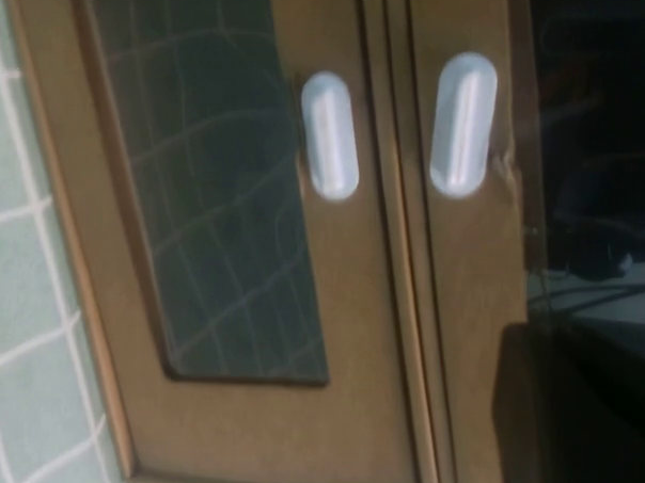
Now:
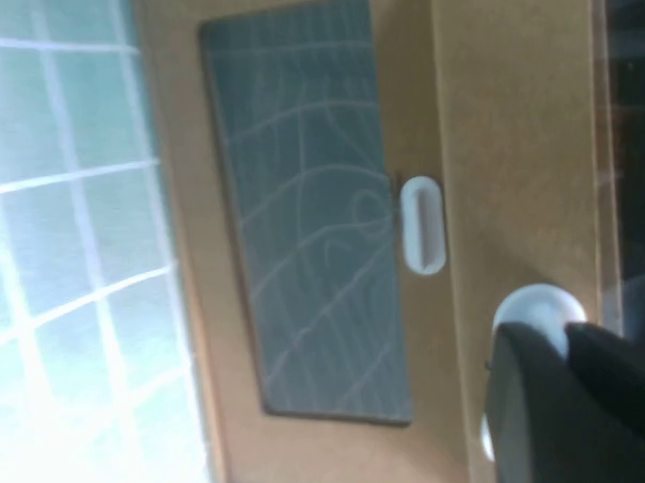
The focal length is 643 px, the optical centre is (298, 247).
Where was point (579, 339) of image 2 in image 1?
on the gripper
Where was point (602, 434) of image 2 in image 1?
on the gripper
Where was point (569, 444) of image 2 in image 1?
on the gripper
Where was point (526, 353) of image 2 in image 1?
on the gripper
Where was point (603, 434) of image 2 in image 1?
on the gripper
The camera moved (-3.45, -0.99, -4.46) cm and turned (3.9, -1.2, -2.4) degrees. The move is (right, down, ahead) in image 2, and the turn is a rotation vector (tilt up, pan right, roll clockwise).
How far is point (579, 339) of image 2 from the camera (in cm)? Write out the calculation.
In image 1: it moves with the camera, so can't triangulate
Depth ≈ 10.5 cm
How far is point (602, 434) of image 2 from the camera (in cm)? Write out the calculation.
In image 1: it moves with the camera, so can't triangulate
Depth ≈ 7.2 cm
